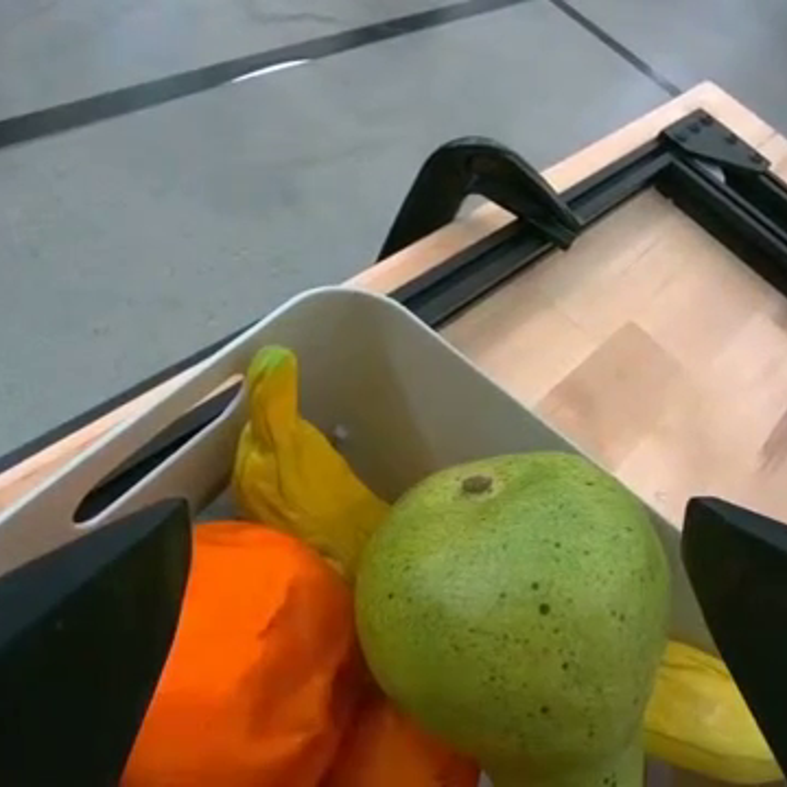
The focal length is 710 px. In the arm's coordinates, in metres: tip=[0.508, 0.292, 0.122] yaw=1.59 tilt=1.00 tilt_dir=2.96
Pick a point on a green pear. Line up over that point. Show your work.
Green pear: at (514, 580)
Going straight down, the gripper lands at: (331, 654)
Gap right in the image ≈ 0.028 m
Gap up in the image ≈ 0.006 m
Image right, in the arm's axes = (cos(yaw), sin(yaw)) = (cos(1.59), sin(1.59)) = (-0.019, 1.000)
Image up, in the arm's axes = (-sin(yaw), cos(yaw)) = (-1.000, -0.019)
Move = gap right × image right + gap up × image up = 0.028 × (-0.019, 1.000) + 0.006 × (-1.000, -0.019) = (-0.007, 0.028) m
Goal = tip + move = (0.508, 0.292) + (-0.007, 0.028) = (0.501, 0.320) m
Length of the move = √((-0.007)² + 0.028²) = 0.029 m
Lined up already (within 0.02 m)? 0.029 ≥ 0.02, so no
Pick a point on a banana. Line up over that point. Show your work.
Banana: at (296, 471)
Going straight down, the gripper lands at: (331, 654)
Gap right in the image ≈ -0.011 m
Gap up in the image ≈ 0.050 m
Image right, in the arm's axes = (cos(yaw), sin(yaw)) = (cos(1.59), sin(1.59)) = (-0.019, 1.000)
Image up, in the arm's axes = (-sin(yaw), cos(yaw)) = (-1.000, -0.019)
Move = gap right × image right + gap up × image up = -0.011 × (-0.019, 1.000) + 0.050 × (-1.000, -0.019) = (-0.050, -0.012) m
Goal = tip + move = (0.508, 0.292) + (-0.050, -0.012) = (0.458, 0.280) m
Length of the move = √((-0.050)² + (-0.012)²) = 0.051 m
Lined up already (within 0.02 m)? 0.051 ≥ 0.02, so no
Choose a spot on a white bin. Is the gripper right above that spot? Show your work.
White bin: at (394, 350)
Going straight down, the gripper lands at: (331, 654)
Gap right in the image ≈ 0.013 m
Gap up in the image ≈ 0.086 m
Image right, in the arm's axes = (cos(yaw), sin(yaw)) = (cos(1.59), sin(1.59)) = (-0.019, 1.000)
Image up, in the arm's axes = (-sin(yaw), cos(yaw)) = (-1.000, -0.019)
Move = gap right × image right + gap up × image up = 0.013 × (-0.019, 1.000) + 0.086 × (-1.000, -0.019) = (-0.086, 0.011) m
Goal = tip + move = (0.508, 0.292) + (-0.086, 0.011) = (0.422, 0.303) m
Length of the move = √((-0.086)² + 0.011²) = 0.087 m
Lined up (within 0.02 m)? 0.087 ≥ 0.02, so no
